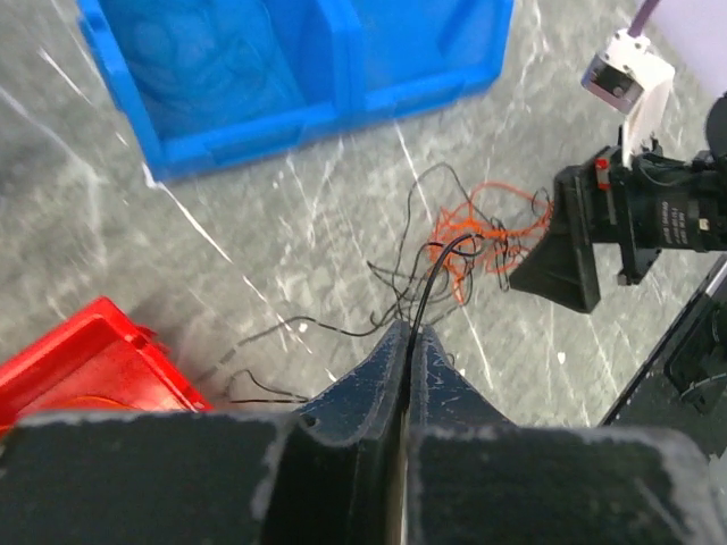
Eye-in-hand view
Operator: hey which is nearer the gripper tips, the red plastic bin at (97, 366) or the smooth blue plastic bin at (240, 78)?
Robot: the red plastic bin
